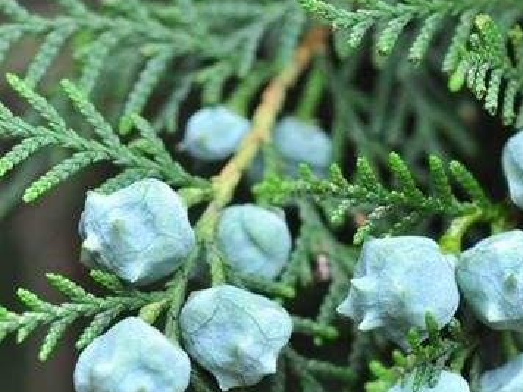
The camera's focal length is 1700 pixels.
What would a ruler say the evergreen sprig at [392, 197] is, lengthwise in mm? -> 25 millimetres
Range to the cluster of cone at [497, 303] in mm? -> 162 millimetres
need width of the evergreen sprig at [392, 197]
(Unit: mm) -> 8 millimetres
